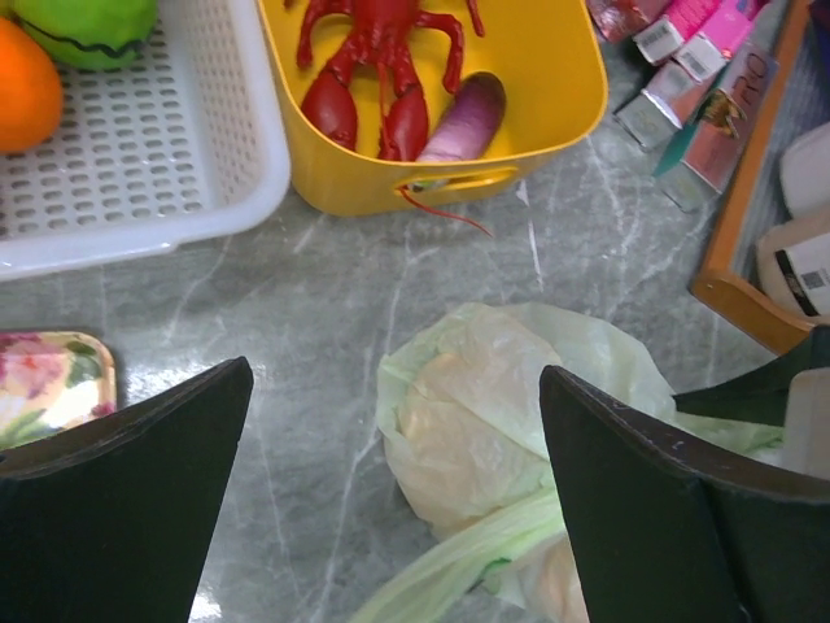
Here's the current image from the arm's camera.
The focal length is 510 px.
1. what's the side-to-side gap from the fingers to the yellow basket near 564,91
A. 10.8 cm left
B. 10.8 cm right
B.
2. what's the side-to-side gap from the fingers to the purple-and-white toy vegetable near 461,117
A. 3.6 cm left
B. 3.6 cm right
B.
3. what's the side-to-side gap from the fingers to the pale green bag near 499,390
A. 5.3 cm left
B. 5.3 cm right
B.
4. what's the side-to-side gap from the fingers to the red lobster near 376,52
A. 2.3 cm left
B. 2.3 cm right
A.
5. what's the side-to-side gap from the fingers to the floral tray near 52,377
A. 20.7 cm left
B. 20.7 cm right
A.
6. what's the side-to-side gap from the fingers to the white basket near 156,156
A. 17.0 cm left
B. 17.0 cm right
A.
